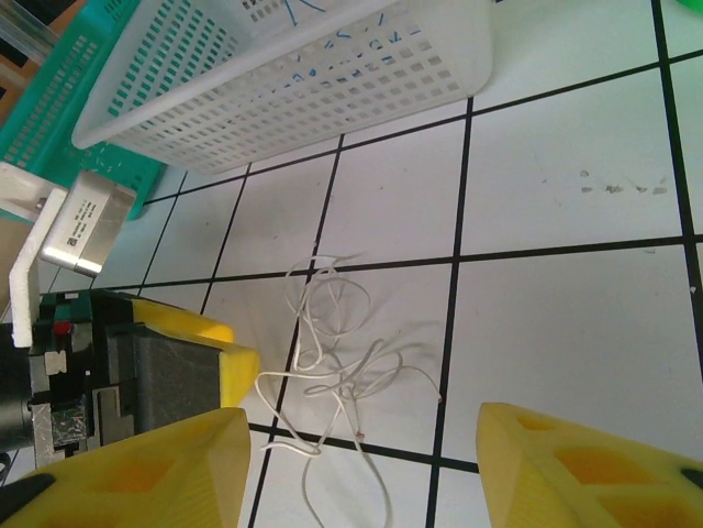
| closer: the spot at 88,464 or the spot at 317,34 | The spot at 88,464. |
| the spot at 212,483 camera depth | 0.073 meters. |
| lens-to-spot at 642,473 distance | 0.063 meters. |
